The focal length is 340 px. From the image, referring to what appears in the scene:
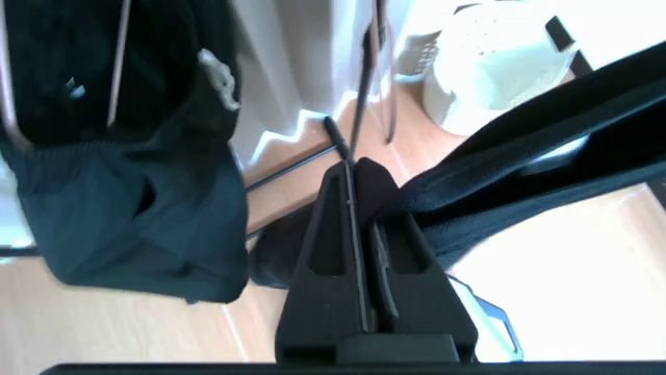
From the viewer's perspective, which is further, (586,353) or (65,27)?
(586,353)

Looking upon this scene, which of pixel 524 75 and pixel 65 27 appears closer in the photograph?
pixel 65 27

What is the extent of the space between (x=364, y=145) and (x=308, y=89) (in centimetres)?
33.6

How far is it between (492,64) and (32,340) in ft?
6.650

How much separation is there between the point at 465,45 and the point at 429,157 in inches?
17.79

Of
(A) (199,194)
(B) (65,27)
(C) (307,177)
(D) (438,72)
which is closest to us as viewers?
(B) (65,27)

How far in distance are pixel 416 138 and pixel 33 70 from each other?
48.35 inches

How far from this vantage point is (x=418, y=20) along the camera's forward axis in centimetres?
105.9

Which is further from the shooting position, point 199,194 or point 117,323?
point 117,323

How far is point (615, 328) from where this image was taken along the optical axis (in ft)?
3.910

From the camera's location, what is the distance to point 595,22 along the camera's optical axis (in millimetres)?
1244

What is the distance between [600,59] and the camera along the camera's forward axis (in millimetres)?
1291

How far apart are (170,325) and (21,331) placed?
54.5 cm

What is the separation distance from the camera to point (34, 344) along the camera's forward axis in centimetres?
122.6

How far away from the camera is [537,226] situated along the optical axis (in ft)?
4.201

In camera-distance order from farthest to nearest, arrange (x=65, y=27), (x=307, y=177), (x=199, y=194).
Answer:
(x=307, y=177)
(x=199, y=194)
(x=65, y=27)

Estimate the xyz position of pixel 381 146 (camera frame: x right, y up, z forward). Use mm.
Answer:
(199, 159, 1352)

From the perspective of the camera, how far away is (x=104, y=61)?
0.366 metres

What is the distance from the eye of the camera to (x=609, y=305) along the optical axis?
1.211 meters

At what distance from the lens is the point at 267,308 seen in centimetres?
124.0

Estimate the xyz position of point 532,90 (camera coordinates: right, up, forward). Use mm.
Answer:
(700, 335, 1184)

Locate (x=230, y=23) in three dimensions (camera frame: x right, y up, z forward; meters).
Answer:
(-0.186, 0.302, 0.632)

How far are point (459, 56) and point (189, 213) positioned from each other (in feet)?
4.230
